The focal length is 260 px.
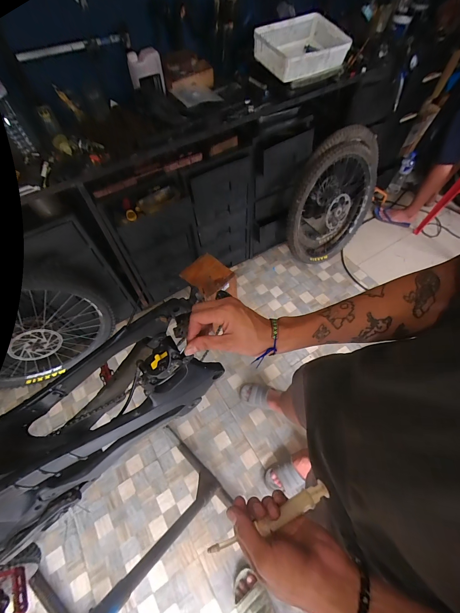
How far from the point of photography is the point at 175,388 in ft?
1.366

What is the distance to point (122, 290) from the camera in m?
1.432

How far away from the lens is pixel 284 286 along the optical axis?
5.706ft

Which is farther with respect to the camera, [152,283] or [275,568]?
[152,283]

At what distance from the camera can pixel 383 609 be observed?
0.809 feet

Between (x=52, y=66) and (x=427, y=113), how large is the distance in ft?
7.584

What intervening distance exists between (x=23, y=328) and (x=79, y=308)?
23.7 centimetres

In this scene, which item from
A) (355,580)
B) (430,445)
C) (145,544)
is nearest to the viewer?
(430,445)

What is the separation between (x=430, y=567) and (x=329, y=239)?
1.849m

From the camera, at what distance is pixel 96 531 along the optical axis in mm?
1118

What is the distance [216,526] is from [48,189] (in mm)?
1474

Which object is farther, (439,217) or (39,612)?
(439,217)

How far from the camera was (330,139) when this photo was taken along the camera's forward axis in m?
1.344

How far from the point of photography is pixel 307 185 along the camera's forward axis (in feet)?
4.412

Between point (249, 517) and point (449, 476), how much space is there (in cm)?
23.4

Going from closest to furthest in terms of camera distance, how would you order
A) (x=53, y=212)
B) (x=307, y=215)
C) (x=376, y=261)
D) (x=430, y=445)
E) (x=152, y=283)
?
1. (x=430, y=445)
2. (x=53, y=212)
3. (x=152, y=283)
4. (x=376, y=261)
5. (x=307, y=215)

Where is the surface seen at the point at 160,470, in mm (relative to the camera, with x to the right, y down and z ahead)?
(-330, 783, 1242)

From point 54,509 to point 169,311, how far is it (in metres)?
0.460

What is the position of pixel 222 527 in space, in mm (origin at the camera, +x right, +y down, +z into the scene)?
(-31, 965, 1132)

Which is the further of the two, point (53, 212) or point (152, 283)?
point (152, 283)

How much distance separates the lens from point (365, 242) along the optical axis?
1.907 m

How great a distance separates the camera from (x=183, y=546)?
110.1 cm

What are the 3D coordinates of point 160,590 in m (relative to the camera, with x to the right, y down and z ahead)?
(-0.281, 1.145, 1.046)
